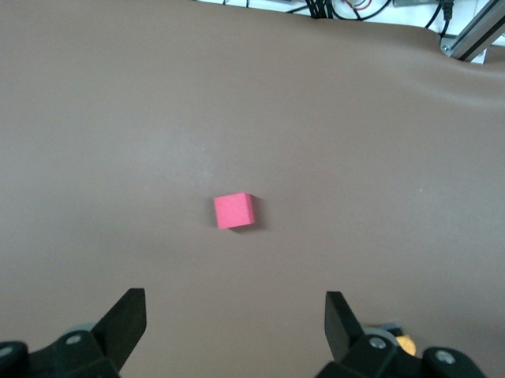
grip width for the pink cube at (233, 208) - 0.067 m.
